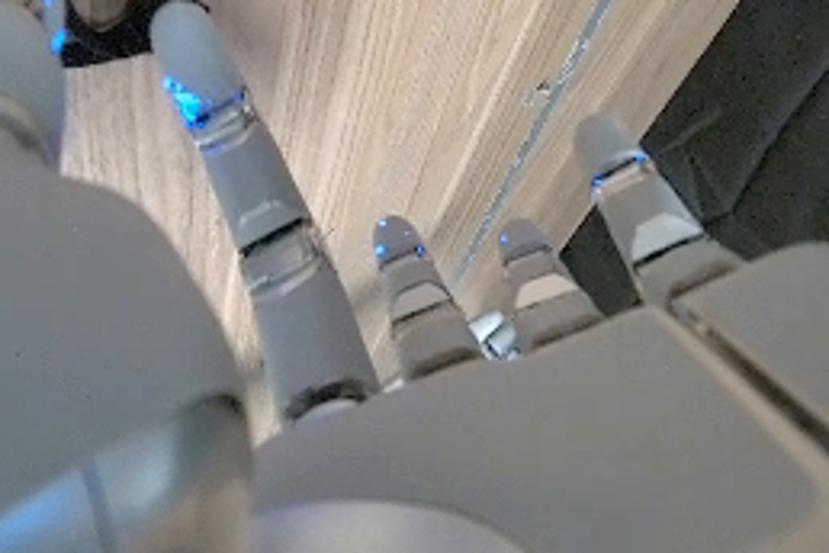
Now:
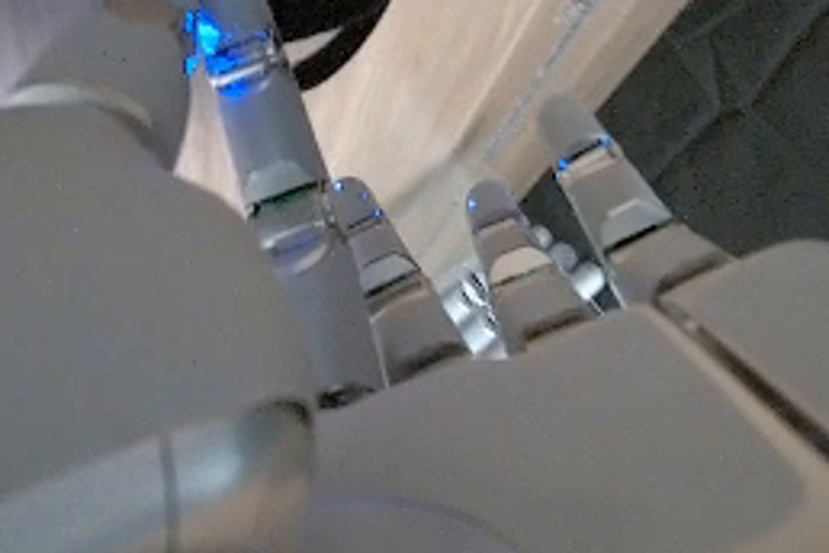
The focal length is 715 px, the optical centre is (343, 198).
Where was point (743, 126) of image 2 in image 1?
[728, 232]
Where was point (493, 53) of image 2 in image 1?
[464, 128]
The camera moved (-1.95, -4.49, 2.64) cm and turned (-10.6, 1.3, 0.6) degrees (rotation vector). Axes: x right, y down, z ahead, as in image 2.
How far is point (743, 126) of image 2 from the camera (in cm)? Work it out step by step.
In image 1: (728, 232)
Lens distortion: small
Without the rotation = (728, 232) rotated by (10.6, -1.3, -0.6) degrees = (710, 95)
Shift in x = 710 - 743 = -33 px
Pixels from centre = 710 - 343 = 367 px
Depth = (focal length · move right - pixels from centre · move ahead) / shift = (715 · (-1.95) - 367 · 2.64) / (-33) = (-1394.25 - 968.88) / (-33) = -2363.13 / (-33) = 71.6 cm
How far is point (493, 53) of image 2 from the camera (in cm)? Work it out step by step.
In image 1: (464, 128)
Lens distortion: small, but non-square pixels can throw off triangulation
Depth ≈ 38.7 cm
